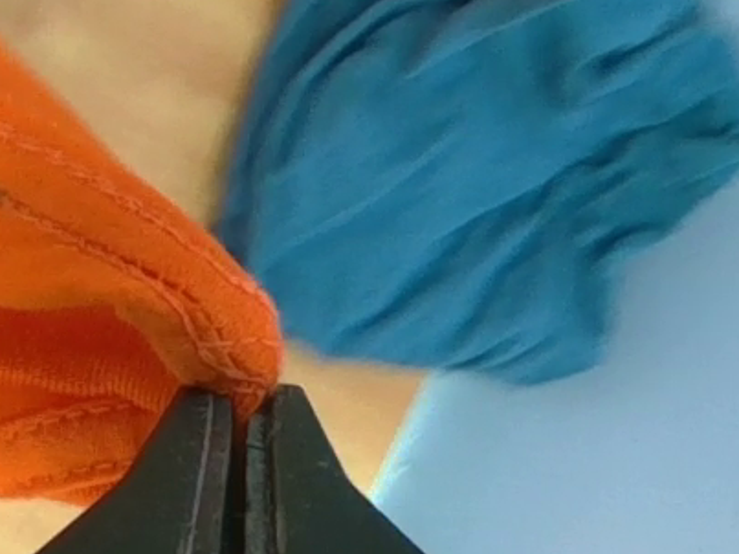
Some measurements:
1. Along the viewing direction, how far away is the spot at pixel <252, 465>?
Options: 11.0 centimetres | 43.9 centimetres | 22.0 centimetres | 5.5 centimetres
11.0 centimetres
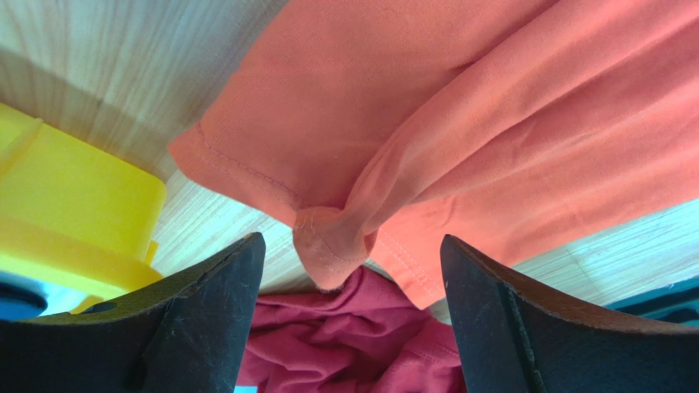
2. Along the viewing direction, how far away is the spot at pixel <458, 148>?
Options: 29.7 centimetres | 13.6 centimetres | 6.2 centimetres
13.6 centimetres
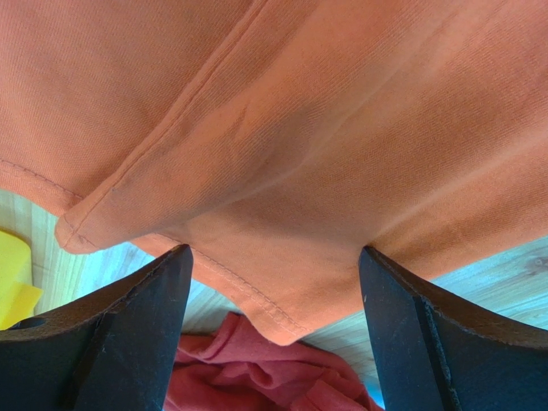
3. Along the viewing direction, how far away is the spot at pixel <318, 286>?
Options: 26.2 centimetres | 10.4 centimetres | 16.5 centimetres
16.5 centimetres
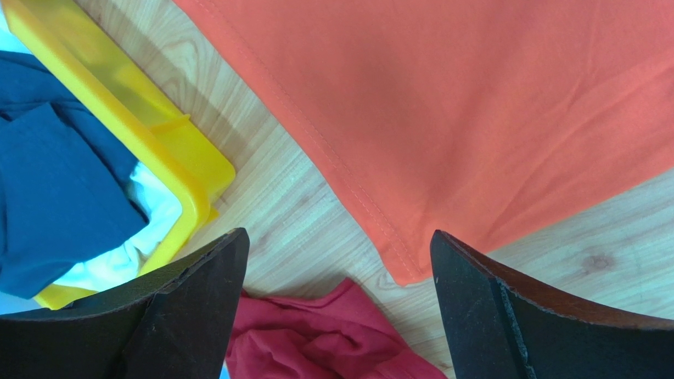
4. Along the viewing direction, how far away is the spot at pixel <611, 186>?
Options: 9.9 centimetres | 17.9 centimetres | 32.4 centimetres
17.9 centimetres
